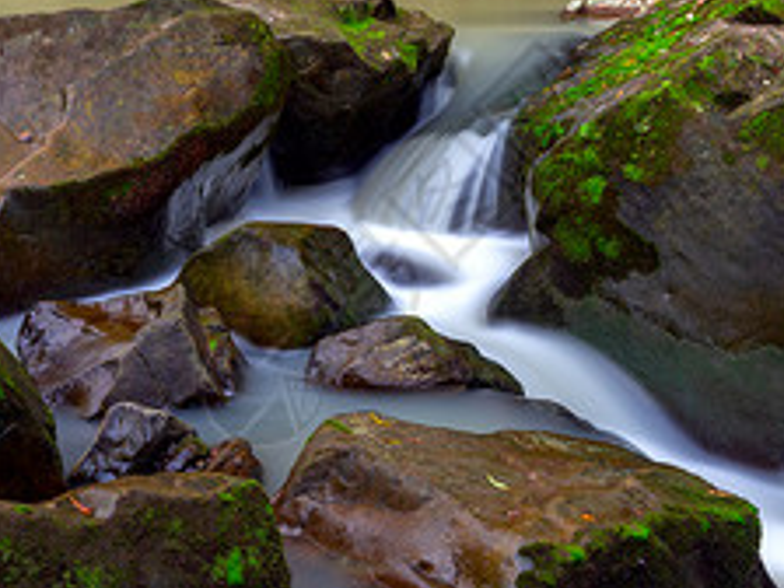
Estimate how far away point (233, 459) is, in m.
4.074
